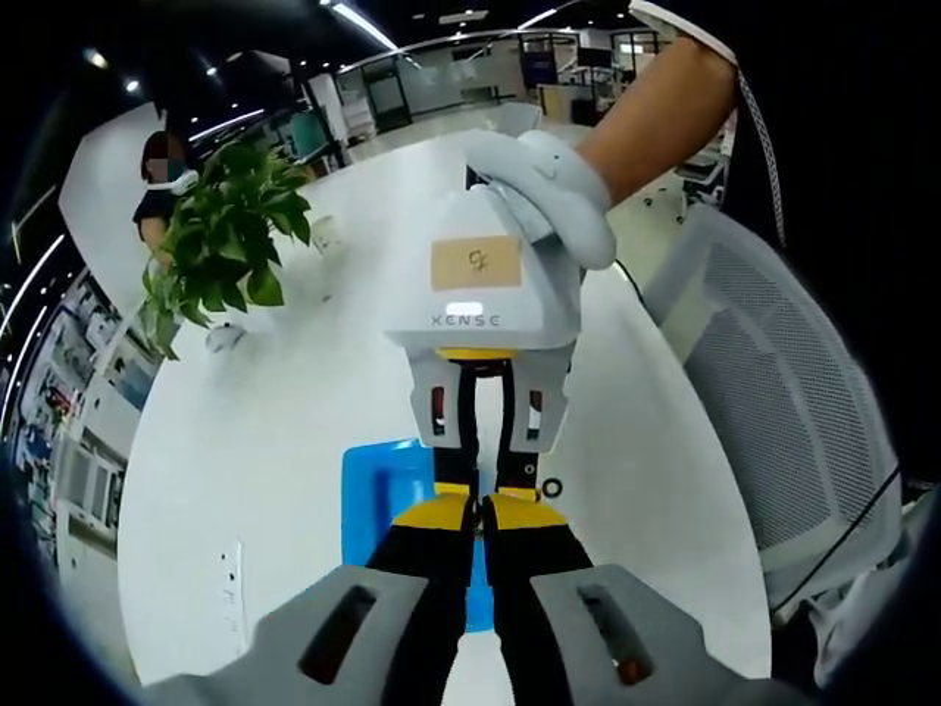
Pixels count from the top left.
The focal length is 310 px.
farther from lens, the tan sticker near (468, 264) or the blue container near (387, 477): The blue container.
